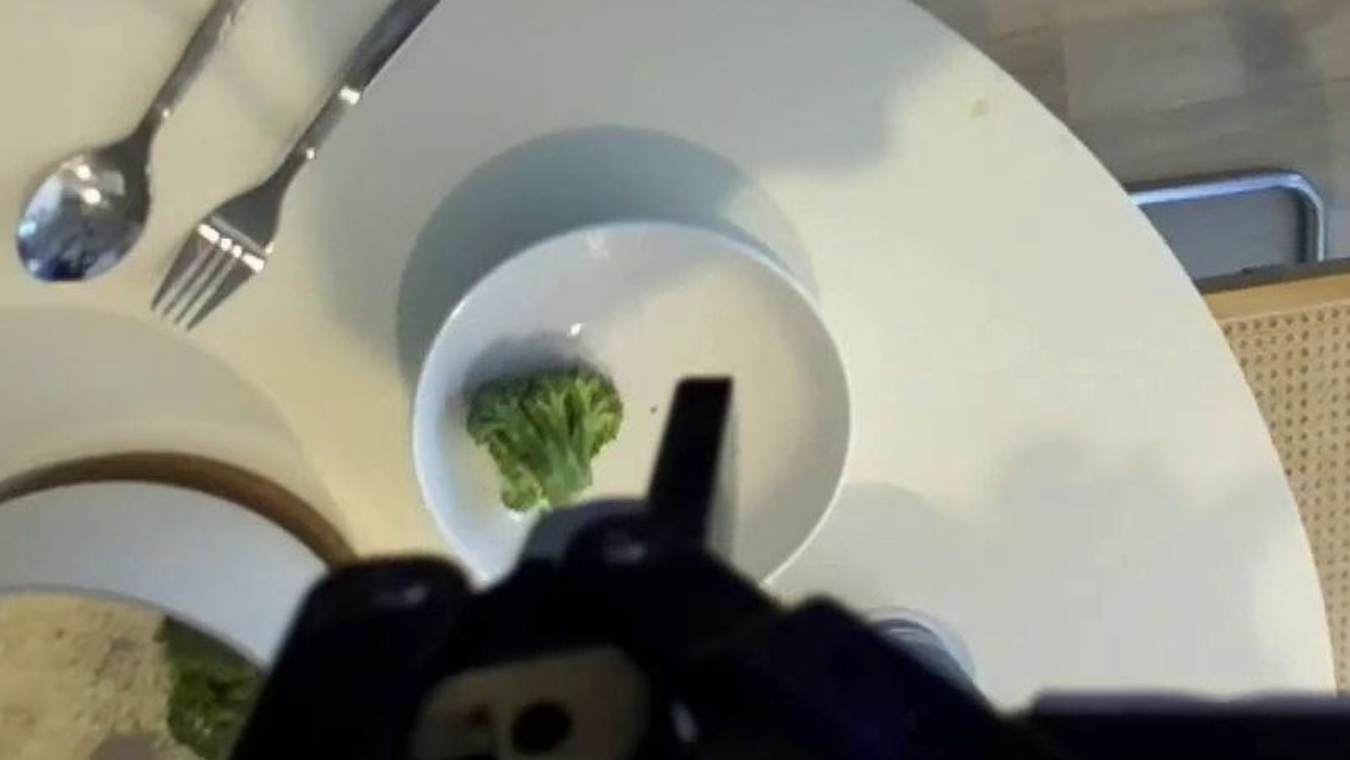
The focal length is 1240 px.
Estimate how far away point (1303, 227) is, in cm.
157.6
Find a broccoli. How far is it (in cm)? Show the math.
Location: (542, 420)
Opposite edges: (486, 449), (618, 428)
Size in pixels = √((618 − 486)² + (449 − 428)²) = 134 px
Physical size ≈ 5.6 cm
Distance from the camera = focal length × physical size ÷ size in pixels = 1240 × 5.6 ÷ 134 = 51.8 cm
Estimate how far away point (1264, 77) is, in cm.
152.8
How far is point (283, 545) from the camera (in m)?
0.493
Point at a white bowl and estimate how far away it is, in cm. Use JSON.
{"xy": [655, 302], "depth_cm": 54.6}
